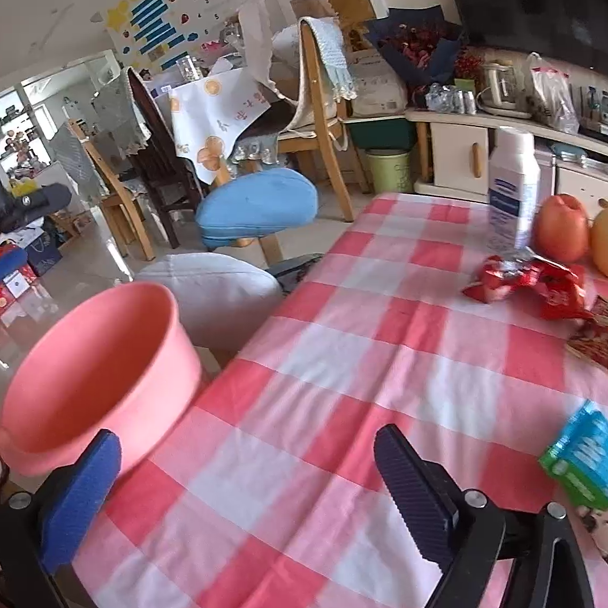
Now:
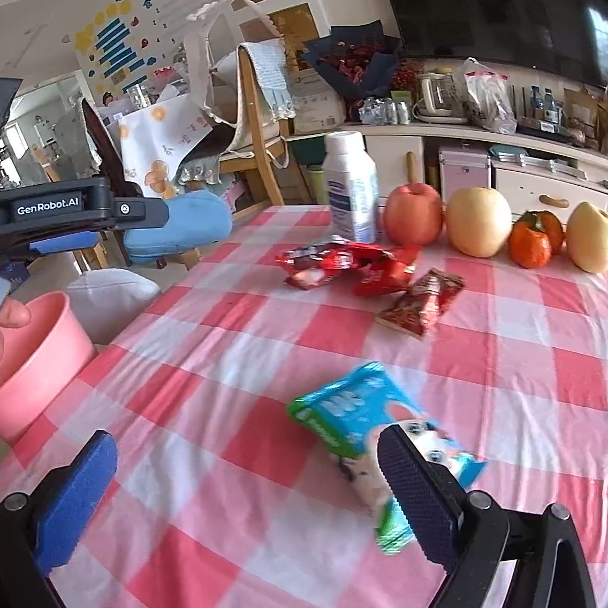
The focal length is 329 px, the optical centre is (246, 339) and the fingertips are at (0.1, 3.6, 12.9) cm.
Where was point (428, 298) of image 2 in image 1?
out of view
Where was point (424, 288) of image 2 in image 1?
out of view
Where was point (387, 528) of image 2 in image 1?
out of view
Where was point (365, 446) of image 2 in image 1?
out of view
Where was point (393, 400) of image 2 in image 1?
out of view
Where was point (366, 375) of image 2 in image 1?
[590, 417]
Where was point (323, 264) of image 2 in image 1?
[521, 280]
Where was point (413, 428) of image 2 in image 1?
out of view
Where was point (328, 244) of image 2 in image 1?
[531, 260]
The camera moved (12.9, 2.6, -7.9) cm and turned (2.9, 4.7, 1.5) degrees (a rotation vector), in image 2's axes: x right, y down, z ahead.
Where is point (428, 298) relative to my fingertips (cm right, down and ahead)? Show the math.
Same point in image 1: out of view, so can't triangulate
Estimated depth ≈ 23.3 cm
Right of the camera ≈ 14.6 cm
Down from the camera ≈ -3.3 cm
Offset = (right, down, depth) − fingertips = (14.6, -3.3, 23.3) − (0.1, 3.6, 12.9) = (14.5, -6.9, 10.4) cm
Between the fingers? no
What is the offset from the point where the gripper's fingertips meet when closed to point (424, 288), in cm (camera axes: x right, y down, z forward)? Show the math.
Same point in image 1: out of view, so can't triangulate
Estimated depth ≈ 23.7 cm
Right of the camera ≈ 14.5 cm
Down from the camera ≈ -4.2 cm
Offset = (right, down, depth) − fingertips = (14.5, -4.2, 23.7) − (0.1, 3.6, 12.9) = (14.4, -7.8, 10.8) cm
Between the fingers? no
